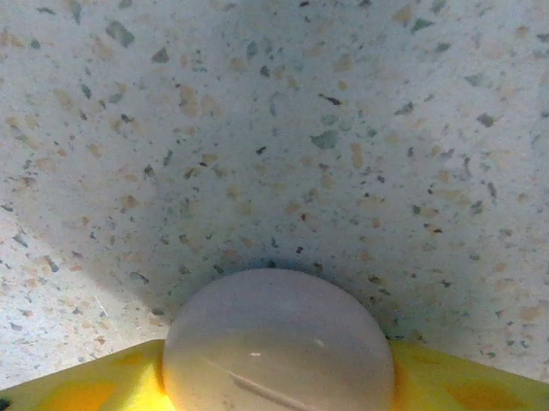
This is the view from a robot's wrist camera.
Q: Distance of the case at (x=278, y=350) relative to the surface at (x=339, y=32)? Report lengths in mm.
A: Approximately 56 mm.
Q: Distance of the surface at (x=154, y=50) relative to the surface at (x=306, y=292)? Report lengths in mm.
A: Approximately 52 mm.
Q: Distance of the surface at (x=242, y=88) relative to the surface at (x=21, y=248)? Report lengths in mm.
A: Approximately 66 mm.
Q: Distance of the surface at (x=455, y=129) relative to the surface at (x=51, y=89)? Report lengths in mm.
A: Approximately 74 mm.
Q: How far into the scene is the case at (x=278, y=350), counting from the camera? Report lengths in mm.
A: Its depth is about 69 mm.
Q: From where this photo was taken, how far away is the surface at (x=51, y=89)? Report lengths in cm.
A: About 7.1 cm from the camera.
